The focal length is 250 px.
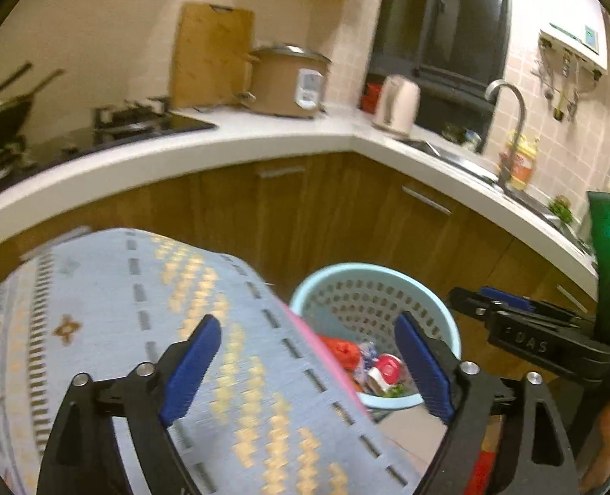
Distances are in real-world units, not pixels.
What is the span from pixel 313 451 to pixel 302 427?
23 millimetres

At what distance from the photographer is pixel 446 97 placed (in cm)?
90.0

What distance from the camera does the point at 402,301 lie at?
1.474ft

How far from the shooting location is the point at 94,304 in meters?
0.208

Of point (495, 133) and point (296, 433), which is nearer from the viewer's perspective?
point (296, 433)

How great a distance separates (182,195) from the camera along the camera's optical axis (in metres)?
0.418

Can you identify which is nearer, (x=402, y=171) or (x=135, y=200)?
(x=135, y=200)

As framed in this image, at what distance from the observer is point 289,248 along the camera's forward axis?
76.4cm

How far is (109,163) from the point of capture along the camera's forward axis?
27.4 cm

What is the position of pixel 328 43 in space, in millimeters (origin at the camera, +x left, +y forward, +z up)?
(-106, 892, 944)

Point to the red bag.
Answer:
(344, 349)

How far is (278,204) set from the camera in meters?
0.627

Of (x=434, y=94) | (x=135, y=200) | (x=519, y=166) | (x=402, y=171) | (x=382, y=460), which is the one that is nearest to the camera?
(x=382, y=460)

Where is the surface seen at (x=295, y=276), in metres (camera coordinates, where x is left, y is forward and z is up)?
(0.032, 0.880, -0.100)

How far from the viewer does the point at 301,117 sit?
30.34 inches

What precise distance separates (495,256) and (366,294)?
1.174 ft

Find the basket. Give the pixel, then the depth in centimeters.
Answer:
(375, 274), 45.3 centimeters

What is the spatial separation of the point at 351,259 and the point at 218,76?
862 millimetres

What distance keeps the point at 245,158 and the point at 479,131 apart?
1.026 meters

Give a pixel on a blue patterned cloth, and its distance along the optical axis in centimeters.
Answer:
(144, 307), 22.3 centimeters
